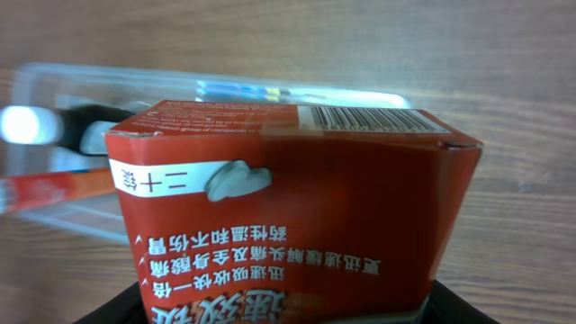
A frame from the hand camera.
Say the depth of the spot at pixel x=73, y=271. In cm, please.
around 35.8cm
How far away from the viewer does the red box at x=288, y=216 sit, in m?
around 0.059m
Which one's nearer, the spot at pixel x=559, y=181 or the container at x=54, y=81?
the spot at pixel x=559, y=181
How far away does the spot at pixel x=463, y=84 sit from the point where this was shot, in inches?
around 10.2in
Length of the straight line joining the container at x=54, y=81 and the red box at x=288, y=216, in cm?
around 42.5cm
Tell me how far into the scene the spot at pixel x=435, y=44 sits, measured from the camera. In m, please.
around 0.262m
